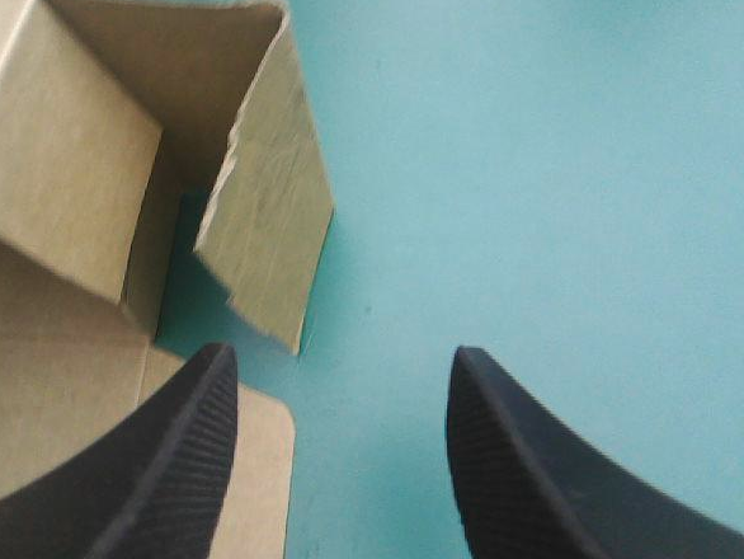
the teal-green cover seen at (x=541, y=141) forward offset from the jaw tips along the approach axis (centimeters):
30
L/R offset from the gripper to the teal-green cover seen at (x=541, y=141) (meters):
0.13 to the right
